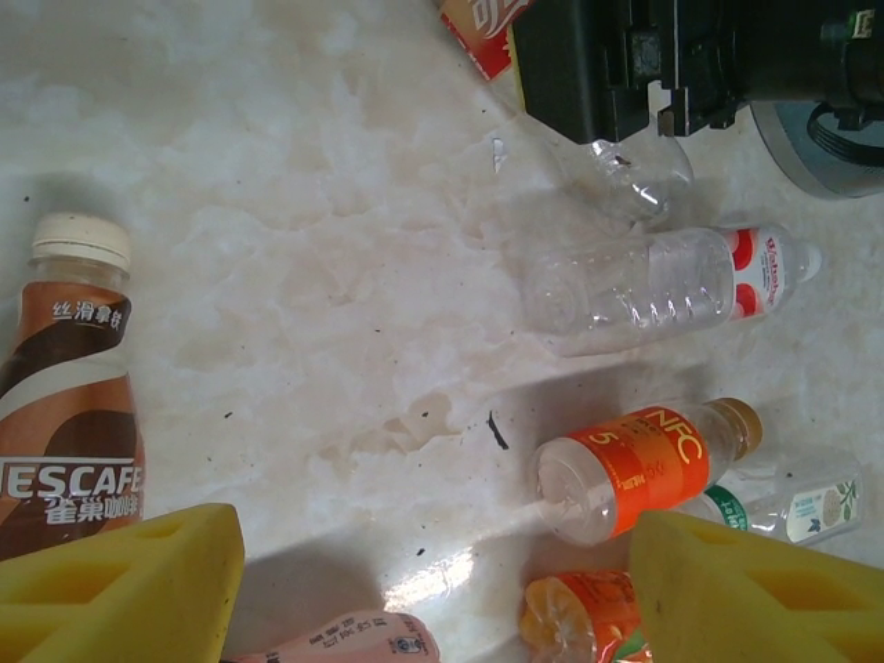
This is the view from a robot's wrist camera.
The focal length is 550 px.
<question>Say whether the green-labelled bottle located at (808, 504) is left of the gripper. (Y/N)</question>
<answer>N</answer>
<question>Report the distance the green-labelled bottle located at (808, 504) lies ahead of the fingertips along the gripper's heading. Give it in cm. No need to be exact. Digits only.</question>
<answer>19</answer>
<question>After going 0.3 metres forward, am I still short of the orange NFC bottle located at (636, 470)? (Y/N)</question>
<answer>N</answer>
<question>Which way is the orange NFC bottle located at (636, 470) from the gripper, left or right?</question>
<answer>right</answer>
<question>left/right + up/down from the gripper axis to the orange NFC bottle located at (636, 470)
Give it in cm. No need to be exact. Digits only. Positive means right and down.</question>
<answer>[10, 11]</answer>
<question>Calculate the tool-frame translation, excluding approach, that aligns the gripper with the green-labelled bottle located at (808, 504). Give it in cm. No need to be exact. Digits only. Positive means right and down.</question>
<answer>[24, 18]</answer>
